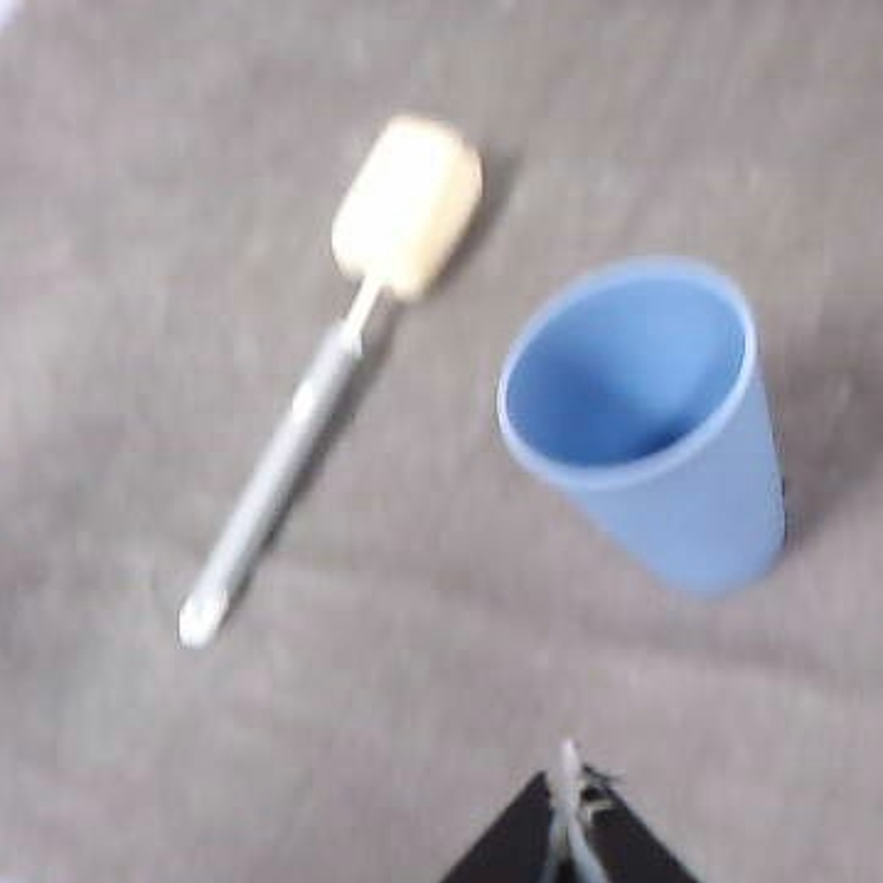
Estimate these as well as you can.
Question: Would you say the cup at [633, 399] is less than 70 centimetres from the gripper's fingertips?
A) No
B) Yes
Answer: B

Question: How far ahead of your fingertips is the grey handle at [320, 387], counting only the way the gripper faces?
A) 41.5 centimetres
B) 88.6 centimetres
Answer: A

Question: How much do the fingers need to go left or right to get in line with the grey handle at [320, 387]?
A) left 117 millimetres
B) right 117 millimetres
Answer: A

